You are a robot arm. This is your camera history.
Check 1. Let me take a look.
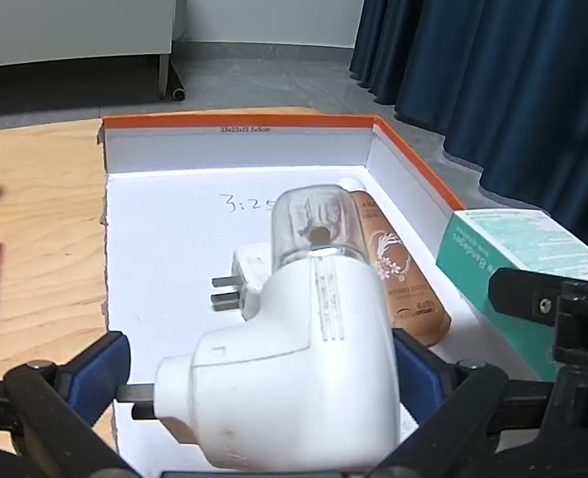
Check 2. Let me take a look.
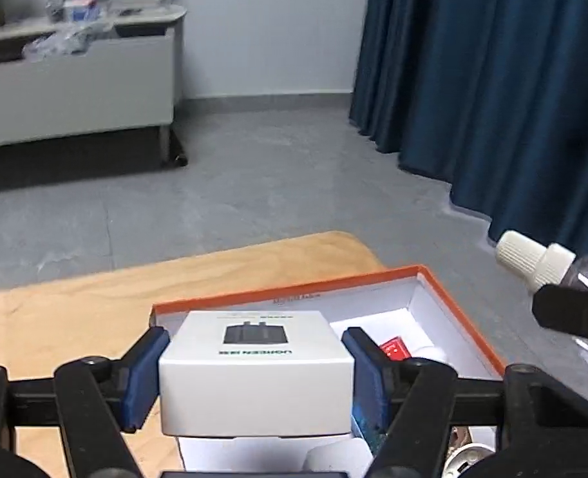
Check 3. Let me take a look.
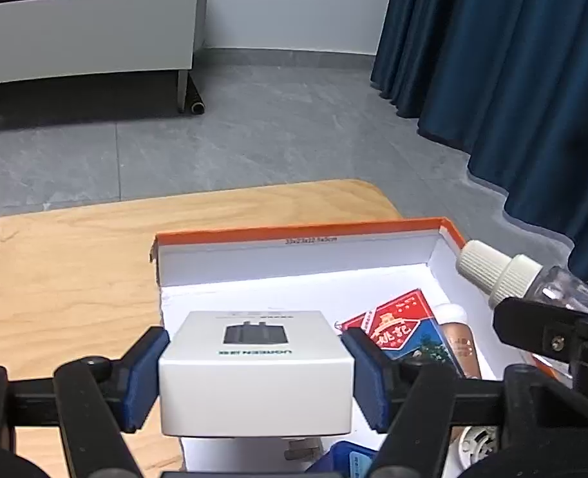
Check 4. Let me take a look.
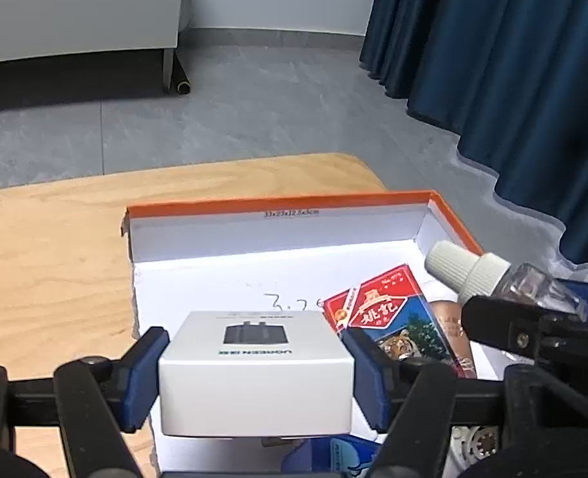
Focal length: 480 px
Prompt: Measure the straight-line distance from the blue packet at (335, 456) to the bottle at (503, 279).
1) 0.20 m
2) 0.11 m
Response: 2

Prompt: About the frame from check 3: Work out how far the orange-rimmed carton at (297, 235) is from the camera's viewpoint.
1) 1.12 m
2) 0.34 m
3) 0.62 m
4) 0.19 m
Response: 2

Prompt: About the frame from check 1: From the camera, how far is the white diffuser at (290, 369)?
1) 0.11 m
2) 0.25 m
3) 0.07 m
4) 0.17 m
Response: 1

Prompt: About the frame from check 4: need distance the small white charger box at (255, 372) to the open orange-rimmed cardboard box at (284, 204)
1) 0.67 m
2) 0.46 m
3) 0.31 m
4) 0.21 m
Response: 4

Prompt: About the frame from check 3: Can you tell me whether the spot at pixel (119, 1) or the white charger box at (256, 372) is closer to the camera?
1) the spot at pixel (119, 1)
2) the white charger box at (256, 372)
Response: 2

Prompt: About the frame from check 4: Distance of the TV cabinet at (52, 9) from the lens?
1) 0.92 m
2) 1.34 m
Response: 1

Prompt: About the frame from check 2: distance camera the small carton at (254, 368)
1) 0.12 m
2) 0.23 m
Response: 1

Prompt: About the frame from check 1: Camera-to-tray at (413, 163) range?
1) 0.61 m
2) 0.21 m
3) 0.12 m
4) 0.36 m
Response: 4

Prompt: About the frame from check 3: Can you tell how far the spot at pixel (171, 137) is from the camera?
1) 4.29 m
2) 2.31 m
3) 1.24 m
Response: 3

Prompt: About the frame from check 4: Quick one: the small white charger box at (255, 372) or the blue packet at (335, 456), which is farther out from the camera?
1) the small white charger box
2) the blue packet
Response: 2

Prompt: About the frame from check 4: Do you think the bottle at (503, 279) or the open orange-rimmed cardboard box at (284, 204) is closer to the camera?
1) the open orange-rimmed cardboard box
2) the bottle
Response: 2

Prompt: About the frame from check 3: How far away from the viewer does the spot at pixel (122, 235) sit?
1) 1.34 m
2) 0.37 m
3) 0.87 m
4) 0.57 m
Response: 2

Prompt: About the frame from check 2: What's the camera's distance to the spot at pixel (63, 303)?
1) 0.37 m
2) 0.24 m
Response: 1

